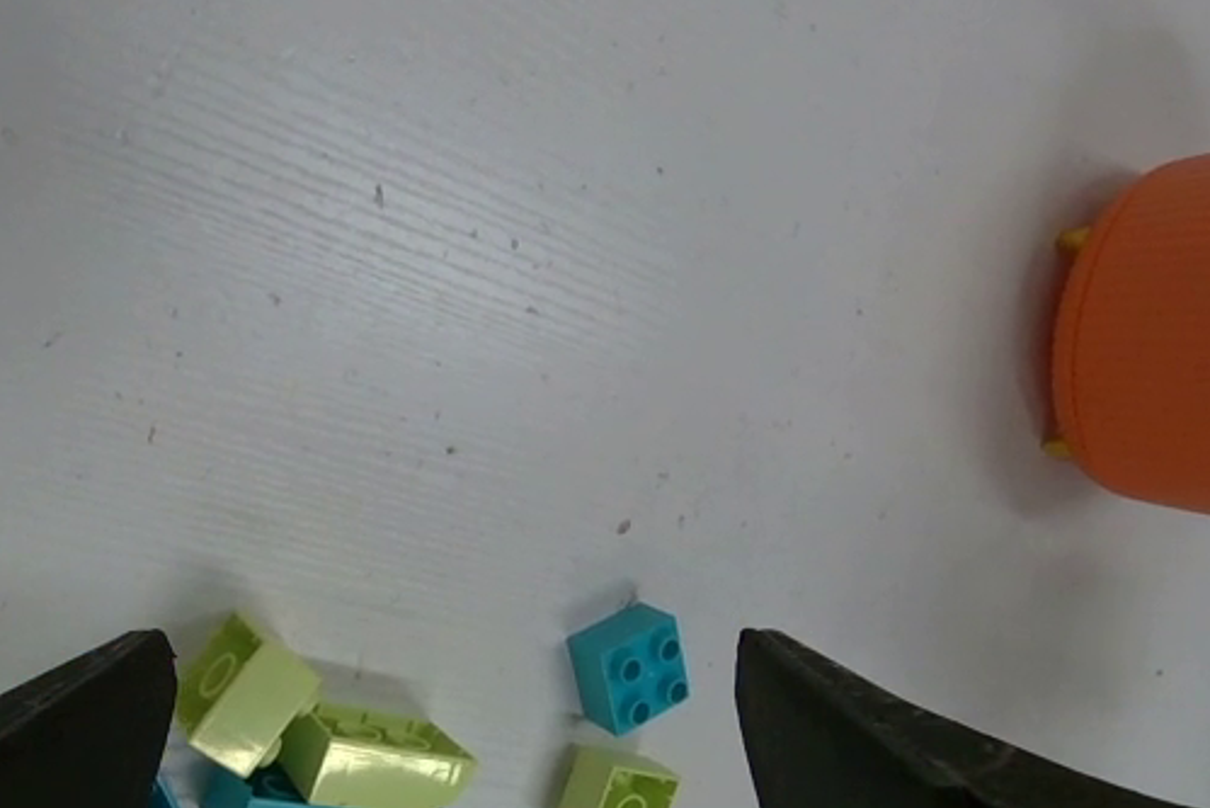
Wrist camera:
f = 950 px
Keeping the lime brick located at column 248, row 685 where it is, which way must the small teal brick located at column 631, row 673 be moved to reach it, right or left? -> left
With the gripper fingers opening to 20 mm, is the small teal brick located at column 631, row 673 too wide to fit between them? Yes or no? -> yes
